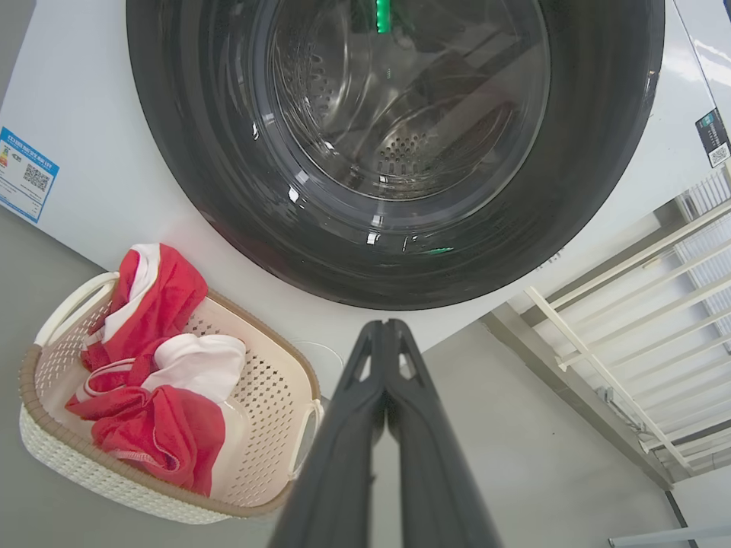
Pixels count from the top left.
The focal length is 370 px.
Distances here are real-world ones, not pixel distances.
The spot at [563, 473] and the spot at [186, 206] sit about 1511 millimeters from each other.
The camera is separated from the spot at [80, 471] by 341 millimeters.
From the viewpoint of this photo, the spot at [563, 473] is 1280 millimeters away.
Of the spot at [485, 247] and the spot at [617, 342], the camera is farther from the spot at [617, 342].
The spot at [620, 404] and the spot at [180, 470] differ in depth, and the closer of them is the spot at [180, 470].
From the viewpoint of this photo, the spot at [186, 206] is 471 millimeters away.
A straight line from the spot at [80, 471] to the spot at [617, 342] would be 2154 millimeters long.
